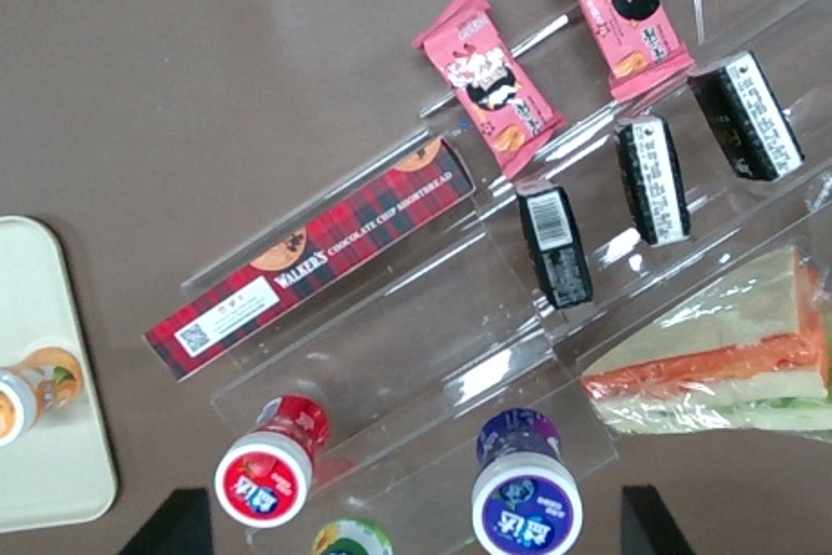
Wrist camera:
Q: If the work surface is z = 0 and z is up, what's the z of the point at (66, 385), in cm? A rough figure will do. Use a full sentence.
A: Measured up from the work surface, the point at (66, 385) is at 2 centimeters.
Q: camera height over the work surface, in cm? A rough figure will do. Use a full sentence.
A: The camera is 55 centimeters above the work surface.
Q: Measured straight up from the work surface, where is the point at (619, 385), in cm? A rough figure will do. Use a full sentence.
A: Measured up from the work surface, the point at (619, 385) is at 18 centimeters.
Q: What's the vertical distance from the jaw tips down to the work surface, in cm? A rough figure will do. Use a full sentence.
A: The tool tip's height over the work surface is 41 centimeters.
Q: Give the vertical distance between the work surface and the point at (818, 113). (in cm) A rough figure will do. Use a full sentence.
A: The point at (818, 113) is 0 centimeters above the work surface.
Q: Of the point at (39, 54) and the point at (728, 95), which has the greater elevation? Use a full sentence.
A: The one that's higher is the point at (728, 95).
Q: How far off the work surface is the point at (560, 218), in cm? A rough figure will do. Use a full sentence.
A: The point at (560, 218) is 14 centimeters above the work surface.
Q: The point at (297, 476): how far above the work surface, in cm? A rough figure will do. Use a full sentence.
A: Relative to the work surface, the height of the point at (297, 476) is 16 centimeters.
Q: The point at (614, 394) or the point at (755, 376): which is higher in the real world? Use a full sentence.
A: The one that's higher is the point at (755, 376).
